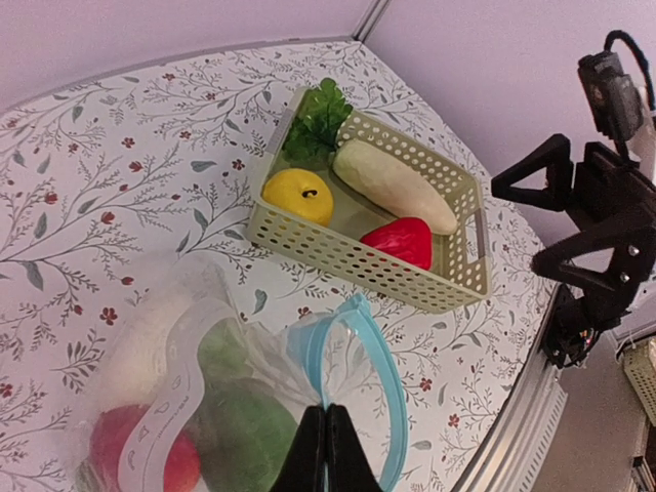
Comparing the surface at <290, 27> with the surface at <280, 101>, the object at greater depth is the surface at <290, 27>.
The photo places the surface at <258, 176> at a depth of 12.6in.
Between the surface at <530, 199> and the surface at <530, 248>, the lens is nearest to the surface at <530, 199>.
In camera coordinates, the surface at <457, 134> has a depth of 29.9in.
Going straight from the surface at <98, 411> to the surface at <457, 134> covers 32.7in.
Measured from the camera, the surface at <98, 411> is 8.8in away.
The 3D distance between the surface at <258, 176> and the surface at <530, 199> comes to 9.6in.
